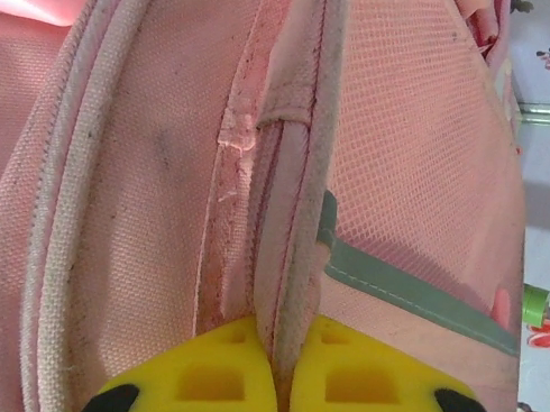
> The bag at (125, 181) sits on which side of the fingers, left or right? Reply in plain English.
Going by the photo, left.
> Up-down offset from the TCP line to the teal trim strip at (351, 267), per the wrist camera? Reply in plain English.
Looks like 0.001m up.
> What's the approach-axis offset to the bag from the fingertips? Reply in plain English.
I'd say 0.007m.
> Is the teal trim strip at (351, 267) to the gripper's left or to its right? Reply in plain English.
Right, I think.
> How far ahead of the fingertips, along the approach axis, is the teal trim strip at (351, 267)? Reply in plain English.
0.014m or so.
